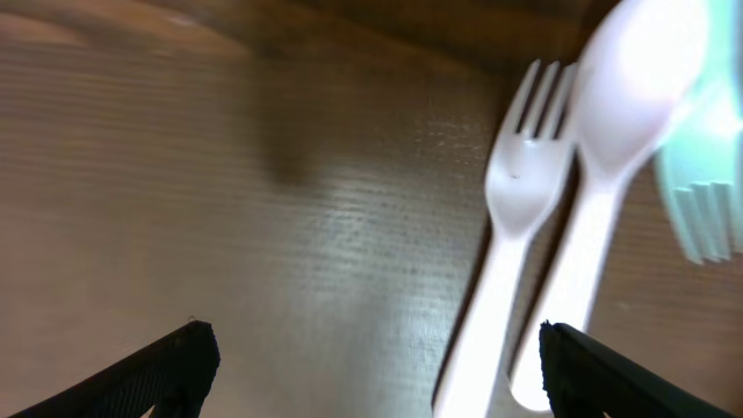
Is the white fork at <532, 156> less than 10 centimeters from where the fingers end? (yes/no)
yes
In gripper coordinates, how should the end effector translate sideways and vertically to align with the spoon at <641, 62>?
8.1 centimeters right and 6.3 centimeters up
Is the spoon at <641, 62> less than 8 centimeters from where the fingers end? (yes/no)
no
